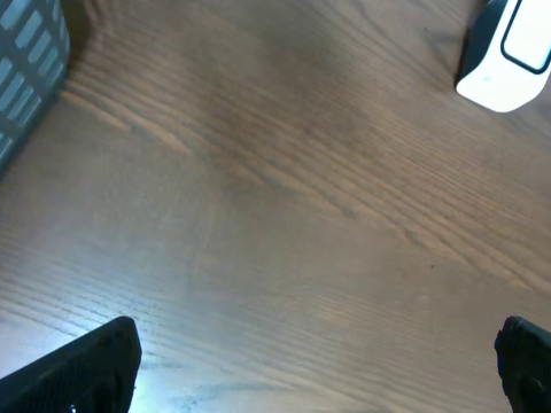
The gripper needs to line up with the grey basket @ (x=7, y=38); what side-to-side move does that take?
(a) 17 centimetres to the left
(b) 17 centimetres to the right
a
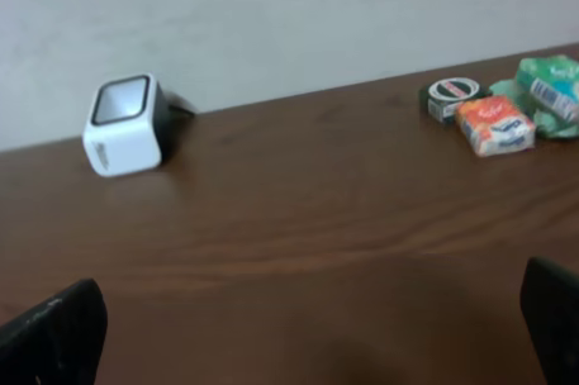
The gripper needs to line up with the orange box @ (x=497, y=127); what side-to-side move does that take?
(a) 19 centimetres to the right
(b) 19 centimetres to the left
a
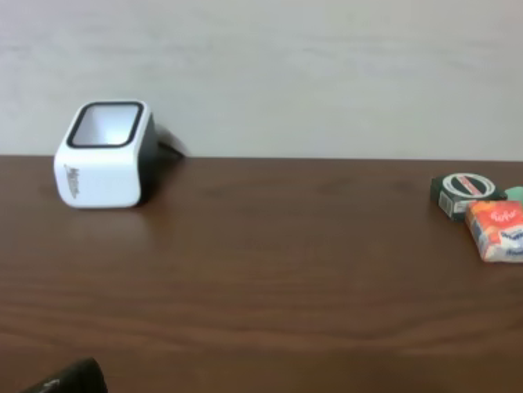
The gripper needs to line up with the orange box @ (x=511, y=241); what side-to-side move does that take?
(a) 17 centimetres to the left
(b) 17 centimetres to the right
b
